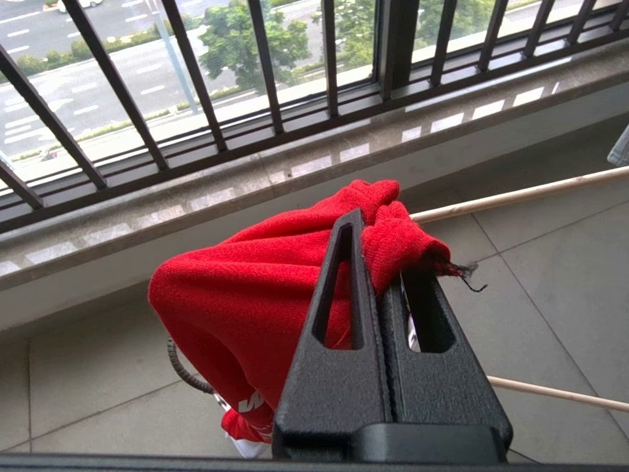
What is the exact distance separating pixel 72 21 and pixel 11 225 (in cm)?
44.4

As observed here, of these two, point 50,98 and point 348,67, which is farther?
point 348,67

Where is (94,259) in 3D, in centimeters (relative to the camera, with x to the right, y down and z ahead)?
(-46.4, 5.0, 91.2)

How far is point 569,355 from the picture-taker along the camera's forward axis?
965mm

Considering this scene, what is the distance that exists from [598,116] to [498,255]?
1.749 feet

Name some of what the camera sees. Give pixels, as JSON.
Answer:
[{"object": "red garment", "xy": [239, 295]}]

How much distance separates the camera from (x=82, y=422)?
3.199 feet

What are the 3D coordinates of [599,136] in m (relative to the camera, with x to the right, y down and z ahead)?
(0.898, -0.312, 1.295)

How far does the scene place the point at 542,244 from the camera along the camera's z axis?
3.672ft

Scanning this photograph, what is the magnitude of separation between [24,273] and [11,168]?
0.685 feet

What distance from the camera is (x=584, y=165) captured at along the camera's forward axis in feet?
4.089

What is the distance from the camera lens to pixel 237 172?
0.962 metres

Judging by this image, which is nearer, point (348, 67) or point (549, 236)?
point (348, 67)

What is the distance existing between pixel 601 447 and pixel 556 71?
896 millimetres

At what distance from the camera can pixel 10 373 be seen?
104.7cm

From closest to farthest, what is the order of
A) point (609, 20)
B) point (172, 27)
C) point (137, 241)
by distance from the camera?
point (172, 27), point (137, 241), point (609, 20)

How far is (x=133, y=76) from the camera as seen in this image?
2.501ft

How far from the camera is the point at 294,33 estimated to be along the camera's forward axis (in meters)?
0.807
